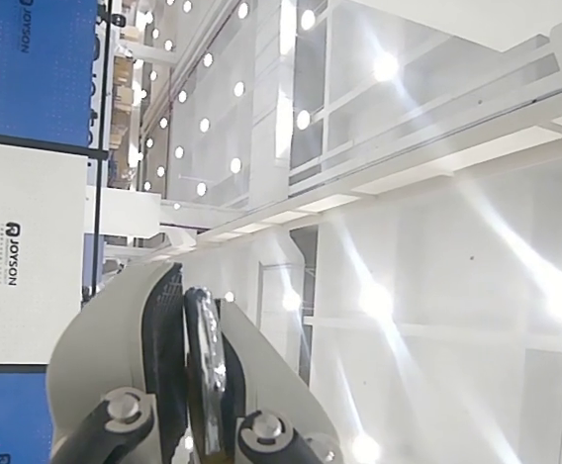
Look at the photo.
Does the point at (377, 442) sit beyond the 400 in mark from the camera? No.
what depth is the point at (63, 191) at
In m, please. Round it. 2.92 m.
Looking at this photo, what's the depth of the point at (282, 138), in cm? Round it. 576 cm.
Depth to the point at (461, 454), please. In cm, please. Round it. 435 cm.
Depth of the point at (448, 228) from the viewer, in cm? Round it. 495 cm.
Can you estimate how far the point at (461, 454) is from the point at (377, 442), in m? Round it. 0.79 m.
